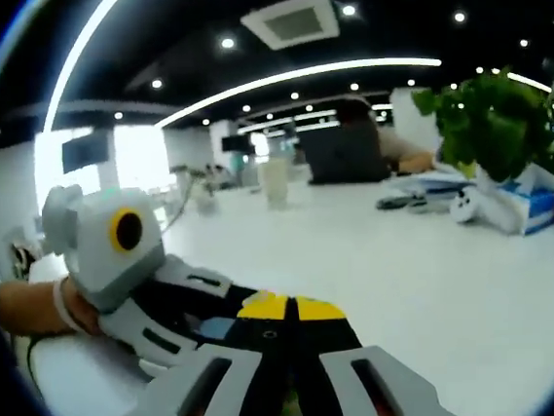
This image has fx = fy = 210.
need distance the white counter near (431,268) to the spot at pixel (128,145)
[centimeters] A rough figure will do.
approx 566 cm

How far into the scene is the white counter near (431,268), counting from the camera (centimeters)? A rough figure will do.
Close to 17 cm.

Depth to the spot at pixel (128,145), please. [centimeters] A rough figure will do.
398 cm or so.

Roughly how far is the spot at pixel (276,81) from the spot at pixel (118,239) in the actual scene (centimeters)? A rough figure will do.
It's about 492 cm.

Can you measure the spot at pixel (185,350) to the spot at pixel (273,55) (centimeters)? A rough figure will do.
That's roughly 416 cm.

checking depth order, the spot at pixel (276,81) or the spot at pixel (270,223) nearer the camera?
I'd say the spot at pixel (270,223).

